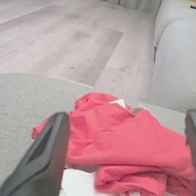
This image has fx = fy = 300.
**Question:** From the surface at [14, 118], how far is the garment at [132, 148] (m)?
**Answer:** 0.180 m.

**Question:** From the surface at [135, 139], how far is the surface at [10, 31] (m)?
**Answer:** 1.692 m.

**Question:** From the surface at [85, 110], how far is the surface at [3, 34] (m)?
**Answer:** 1.546 m.

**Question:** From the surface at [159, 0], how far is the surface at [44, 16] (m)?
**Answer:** 1.859 m.

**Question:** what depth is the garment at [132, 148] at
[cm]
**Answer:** 27.8 cm.

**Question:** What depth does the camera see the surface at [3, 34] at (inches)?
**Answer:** 69.4 in.

